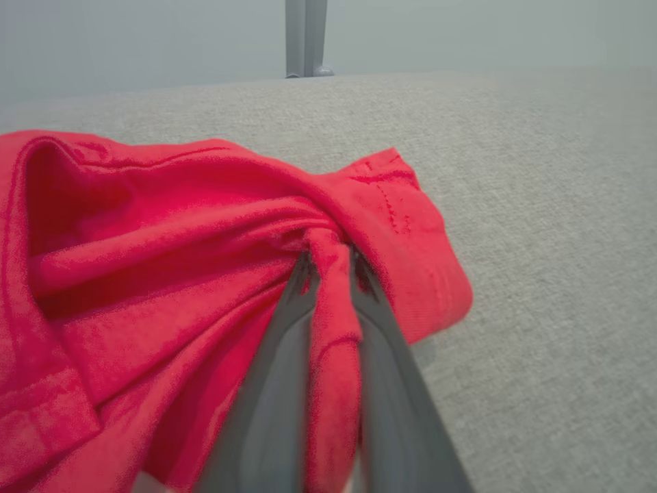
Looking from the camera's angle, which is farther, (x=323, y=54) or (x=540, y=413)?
(x=323, y=54)

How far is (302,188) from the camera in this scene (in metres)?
0.10

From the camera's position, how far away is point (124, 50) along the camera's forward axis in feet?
1.51

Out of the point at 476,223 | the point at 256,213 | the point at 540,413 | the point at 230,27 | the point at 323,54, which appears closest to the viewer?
the point at 256,213

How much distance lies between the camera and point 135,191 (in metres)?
0.11

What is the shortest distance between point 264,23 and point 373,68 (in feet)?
0.73

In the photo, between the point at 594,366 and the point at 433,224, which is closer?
the point at 433,224

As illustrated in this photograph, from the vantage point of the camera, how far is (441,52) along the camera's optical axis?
0.64 metres

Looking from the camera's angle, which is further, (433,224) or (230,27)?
(230,27)

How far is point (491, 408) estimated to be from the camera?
0.381 ft

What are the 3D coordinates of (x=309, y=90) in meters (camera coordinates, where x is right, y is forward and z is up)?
(-0.015, 0.262, 0.125)

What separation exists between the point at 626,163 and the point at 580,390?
0.625 ft

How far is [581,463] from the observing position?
0.357 feet

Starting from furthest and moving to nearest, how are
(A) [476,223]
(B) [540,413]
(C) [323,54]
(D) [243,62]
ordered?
(C) [323,54]
(D) [243,62]
(A) [476,223]
(B) [540,413]

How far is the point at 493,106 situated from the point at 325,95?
13.6cm

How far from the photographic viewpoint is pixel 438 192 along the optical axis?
18.3 centimetres

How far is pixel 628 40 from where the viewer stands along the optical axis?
0.74m

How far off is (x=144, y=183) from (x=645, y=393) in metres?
0.20

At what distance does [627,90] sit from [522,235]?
31.7 cm

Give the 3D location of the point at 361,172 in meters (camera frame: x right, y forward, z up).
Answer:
(0.012, 0.123, 0.027)

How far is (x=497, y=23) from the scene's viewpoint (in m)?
0.62

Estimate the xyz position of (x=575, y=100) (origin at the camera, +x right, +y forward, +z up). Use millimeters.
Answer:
(222, 293, 131)

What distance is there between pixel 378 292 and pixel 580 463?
98 millimetres
